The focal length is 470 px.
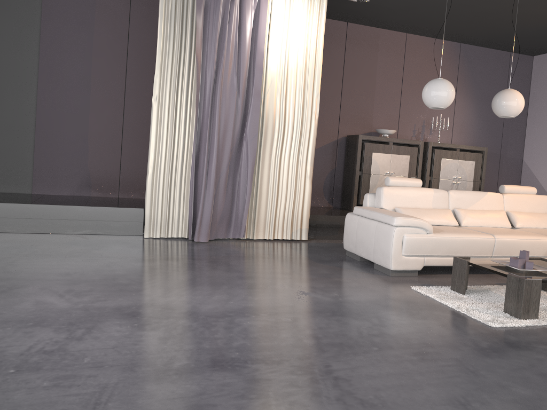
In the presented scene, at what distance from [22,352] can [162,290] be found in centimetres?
116

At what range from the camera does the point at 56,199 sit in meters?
5.37

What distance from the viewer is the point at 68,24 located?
5.71 meters

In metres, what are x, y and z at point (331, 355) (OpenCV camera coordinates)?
(0.29, 0.86, 2.35)

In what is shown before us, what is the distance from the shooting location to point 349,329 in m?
2.73

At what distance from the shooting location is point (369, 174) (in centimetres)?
667

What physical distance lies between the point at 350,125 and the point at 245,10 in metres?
2.61

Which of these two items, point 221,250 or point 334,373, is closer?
point 334,373

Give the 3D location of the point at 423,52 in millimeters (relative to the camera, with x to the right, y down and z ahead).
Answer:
(2315, -1996, 7283)

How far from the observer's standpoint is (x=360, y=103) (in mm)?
7011

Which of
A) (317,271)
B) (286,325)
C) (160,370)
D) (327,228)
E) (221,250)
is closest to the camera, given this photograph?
(160,370)

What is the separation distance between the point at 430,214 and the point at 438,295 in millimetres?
1368

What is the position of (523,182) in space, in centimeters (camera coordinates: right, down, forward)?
(423, 1, 799)

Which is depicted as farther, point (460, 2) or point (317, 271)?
point (460, 2)

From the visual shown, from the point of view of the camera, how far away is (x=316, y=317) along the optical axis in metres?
2.90

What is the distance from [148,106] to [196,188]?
1648 mm

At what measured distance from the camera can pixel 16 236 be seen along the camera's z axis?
4.60m

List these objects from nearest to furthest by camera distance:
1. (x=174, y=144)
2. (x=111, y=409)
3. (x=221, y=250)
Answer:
(x=111, y=409), (x=221, y=250), (x=174, y=144)

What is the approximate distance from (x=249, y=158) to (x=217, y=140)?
16.5 inches

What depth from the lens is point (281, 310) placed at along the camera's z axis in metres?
2.97

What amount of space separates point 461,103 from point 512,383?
6.12m

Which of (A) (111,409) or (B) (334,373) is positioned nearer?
(A) (111,409)

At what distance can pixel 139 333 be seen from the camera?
243 centimetres
